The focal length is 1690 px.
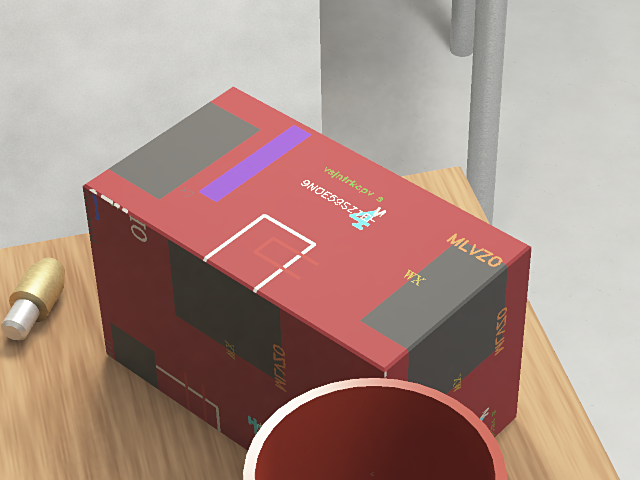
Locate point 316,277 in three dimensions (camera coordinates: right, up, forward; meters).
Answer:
(-0.001, -0.011, 0.516)

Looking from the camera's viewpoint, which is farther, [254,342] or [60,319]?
[60,319]

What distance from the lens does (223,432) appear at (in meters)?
0.574

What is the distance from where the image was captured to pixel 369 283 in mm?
514

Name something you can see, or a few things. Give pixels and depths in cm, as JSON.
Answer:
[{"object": "plug", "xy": [33, 297], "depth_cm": 60.9}]

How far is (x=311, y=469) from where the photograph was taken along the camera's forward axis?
48.6 centimetres

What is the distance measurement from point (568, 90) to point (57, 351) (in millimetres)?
1383

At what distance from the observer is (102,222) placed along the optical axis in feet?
1.821

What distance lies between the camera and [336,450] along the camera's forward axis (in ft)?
1.596

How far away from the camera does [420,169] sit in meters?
1.820

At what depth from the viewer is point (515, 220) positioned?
5.761 feet

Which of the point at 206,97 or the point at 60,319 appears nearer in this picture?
the point at 60,319

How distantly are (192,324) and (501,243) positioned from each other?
0.104 metres

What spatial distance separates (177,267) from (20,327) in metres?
0.091

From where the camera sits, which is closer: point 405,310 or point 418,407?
point 418,407

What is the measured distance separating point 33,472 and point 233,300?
9.9cm

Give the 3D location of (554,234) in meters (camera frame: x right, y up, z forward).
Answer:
(0.241, 0.006, 1.739)

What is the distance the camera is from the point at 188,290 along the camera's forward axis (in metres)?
0.540
